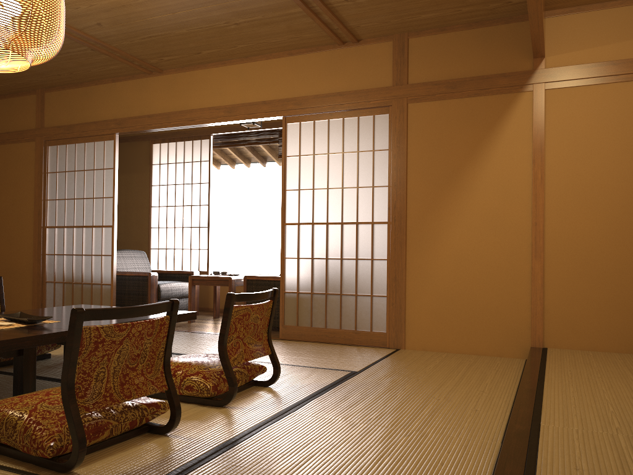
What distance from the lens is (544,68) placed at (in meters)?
3.92

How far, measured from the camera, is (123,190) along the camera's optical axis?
766 centimetres

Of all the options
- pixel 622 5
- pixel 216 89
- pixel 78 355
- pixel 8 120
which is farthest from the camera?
pixel 8 120

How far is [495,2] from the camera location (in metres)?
3.81

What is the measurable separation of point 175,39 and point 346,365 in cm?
298

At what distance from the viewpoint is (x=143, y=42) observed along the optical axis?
4.62m

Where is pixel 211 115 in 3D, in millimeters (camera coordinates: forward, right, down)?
(5054, -972, -1221)

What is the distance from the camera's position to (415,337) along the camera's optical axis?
4.27m

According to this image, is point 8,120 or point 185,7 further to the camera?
point 8,120

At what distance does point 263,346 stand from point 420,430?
98 centimetres

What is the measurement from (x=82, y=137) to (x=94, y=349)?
449cm

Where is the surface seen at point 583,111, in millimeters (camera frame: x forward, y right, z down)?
(3826, 1866, -955)

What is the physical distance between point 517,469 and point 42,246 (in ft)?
18.4

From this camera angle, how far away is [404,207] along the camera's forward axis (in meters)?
4.32

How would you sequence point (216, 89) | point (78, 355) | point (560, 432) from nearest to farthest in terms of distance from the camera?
point (78, 355) < point (560, 432) < point (216, 89)

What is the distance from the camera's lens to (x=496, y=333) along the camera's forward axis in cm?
403

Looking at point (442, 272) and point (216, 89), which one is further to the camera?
point (216, 89)

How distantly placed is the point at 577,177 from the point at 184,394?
2985 mm

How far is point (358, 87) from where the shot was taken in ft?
14.8

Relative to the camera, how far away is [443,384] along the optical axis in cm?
314

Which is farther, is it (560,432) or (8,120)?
(8,120)

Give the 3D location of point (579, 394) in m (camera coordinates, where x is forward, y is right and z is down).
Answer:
(2.57, 1.23, 0.68)

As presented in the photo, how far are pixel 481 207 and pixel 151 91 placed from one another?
11.0ft
